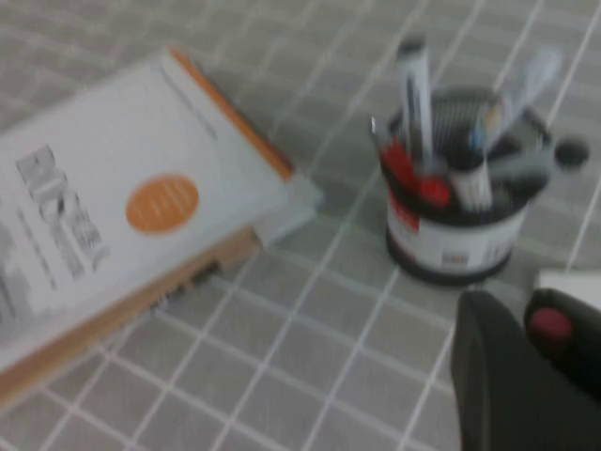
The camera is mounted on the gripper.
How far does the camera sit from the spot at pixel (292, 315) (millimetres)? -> 383
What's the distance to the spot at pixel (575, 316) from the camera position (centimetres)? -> 10.1
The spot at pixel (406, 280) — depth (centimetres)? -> 38.6
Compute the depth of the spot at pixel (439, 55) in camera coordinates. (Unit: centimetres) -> 49.9
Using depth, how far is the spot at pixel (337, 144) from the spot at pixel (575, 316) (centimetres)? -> 37.0
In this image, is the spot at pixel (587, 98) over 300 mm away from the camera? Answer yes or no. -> yes
